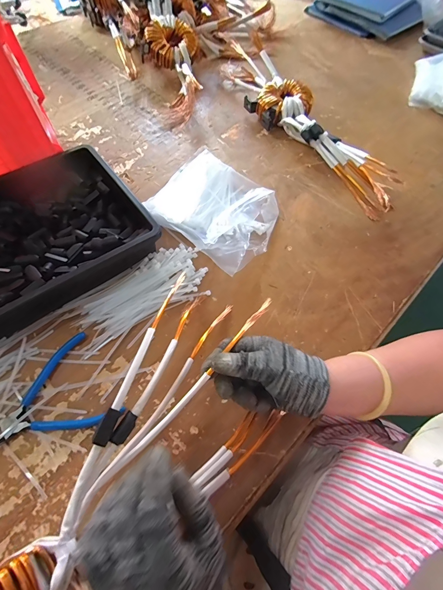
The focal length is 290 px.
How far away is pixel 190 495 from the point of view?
219 millimetres

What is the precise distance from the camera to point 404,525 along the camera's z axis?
0.653 ft

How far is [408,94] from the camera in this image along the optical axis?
70.2 centimetres

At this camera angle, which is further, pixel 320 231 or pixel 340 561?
pixel 320 231

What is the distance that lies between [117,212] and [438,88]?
0.767m

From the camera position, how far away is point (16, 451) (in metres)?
0.331

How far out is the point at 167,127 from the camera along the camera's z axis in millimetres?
627

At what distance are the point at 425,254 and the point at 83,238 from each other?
56.9cm

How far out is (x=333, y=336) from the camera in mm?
411

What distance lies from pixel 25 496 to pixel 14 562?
12.0 cm

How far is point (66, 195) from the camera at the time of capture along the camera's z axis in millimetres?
500

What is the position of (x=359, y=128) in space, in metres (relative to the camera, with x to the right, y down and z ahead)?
(0.311, -0.373, 0.643)

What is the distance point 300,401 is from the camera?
27.8cm

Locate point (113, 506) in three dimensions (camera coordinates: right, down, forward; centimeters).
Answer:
(-7.4, 14.5, 19.7)

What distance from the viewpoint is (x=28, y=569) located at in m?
0.213

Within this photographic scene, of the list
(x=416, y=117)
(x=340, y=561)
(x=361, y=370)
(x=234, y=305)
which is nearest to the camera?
(x=340, y=561)

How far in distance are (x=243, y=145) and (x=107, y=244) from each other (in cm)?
36.7

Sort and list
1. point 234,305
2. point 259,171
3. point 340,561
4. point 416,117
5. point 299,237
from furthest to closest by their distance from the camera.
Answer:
point 416,117 → point 259,171 → point 299,237 → point 234,305 → point 340,561

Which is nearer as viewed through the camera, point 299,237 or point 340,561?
point 340,561

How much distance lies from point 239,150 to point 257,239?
0.776 feet

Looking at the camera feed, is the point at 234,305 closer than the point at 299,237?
Yes

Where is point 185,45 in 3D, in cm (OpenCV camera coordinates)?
(-8.4, -57.8, 66.4)

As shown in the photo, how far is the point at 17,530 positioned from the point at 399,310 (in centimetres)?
54.7
